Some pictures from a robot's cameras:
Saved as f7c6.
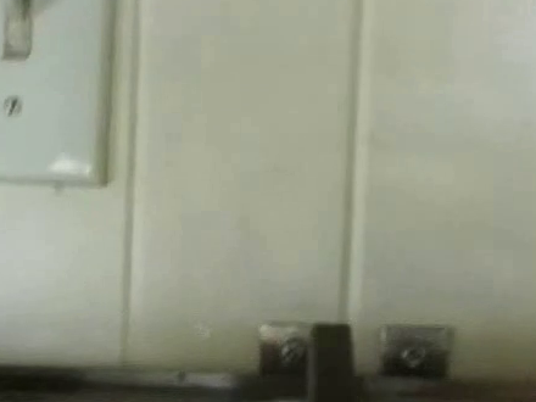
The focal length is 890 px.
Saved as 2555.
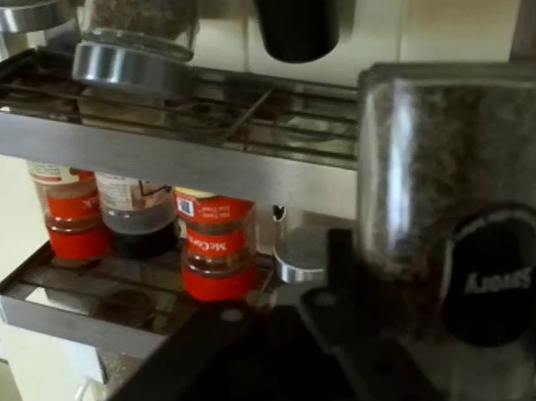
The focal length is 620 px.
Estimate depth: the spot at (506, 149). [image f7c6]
The camera sees the spot at (506, 149) at a depth of 336 millimetres.
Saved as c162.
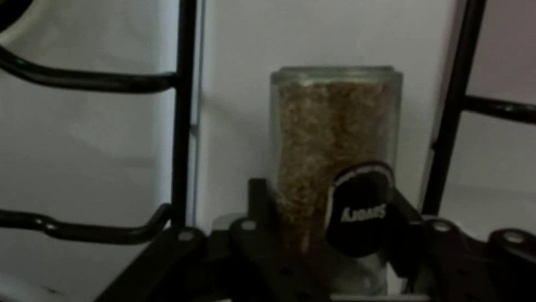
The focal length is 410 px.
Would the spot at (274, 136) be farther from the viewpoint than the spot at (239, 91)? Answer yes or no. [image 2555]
no
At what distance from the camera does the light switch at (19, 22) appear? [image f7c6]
The image puts the light switch at (19, 22) at a depth of 353 millimetres.
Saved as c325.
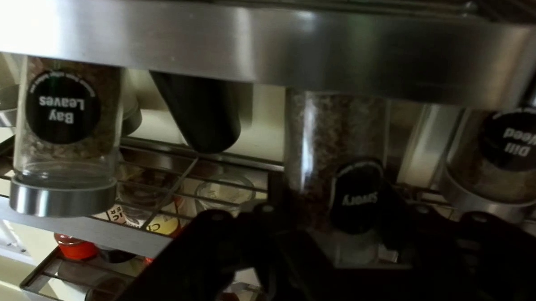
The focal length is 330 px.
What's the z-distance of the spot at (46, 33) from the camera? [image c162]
The distance between the camera and the spot at (46, 33) comes out to 183 millimetres.
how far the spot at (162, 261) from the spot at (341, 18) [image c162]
Going straight from the spot at (162, 261) to the spot at (341, 18) covers 119 millimetres.
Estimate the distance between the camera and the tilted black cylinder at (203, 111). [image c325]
The tilted black cylinder at (203, 111) sits 182 millimetres from the camera.
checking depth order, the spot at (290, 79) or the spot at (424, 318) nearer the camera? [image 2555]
When the spot at (290, 79) and the spot at (424, 318) are compared by distance to the camera, the closer is the spot at (424, 318).
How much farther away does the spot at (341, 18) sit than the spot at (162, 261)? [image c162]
The difference in camera distance, the spot at (341, 18) minus the spot at (162, 261), is 65 millimetres.
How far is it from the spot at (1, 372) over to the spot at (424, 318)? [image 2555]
The vector from the spot at (1, 372) to the spot at (424, 318) has a length of 760 millimetres.
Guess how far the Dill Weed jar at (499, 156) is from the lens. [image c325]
The depth of the Dill Weed jar at (499, 156) is 141 millimetres.
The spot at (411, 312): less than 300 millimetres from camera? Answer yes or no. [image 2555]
yes
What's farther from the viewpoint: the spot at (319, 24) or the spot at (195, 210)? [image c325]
Of the spot at (319, 24) and the spot at (195, 210), the one farther from the camera is the spot at (195, 210).
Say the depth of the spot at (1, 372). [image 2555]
The distance between the lens and the spot at (1, 372) is 782 millimetres.
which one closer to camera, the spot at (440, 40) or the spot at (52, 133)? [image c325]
Between the spot at (440, 40) and the spot at (52, 133), the lens is nearest to the spot at (440, 40).
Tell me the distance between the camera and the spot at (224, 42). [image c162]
From the lens, the spot at (224, 42) is about 167 millimetres away.
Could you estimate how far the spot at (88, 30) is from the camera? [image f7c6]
Measured from the camera, the spot at (88, 30) is 350 millimetres away.
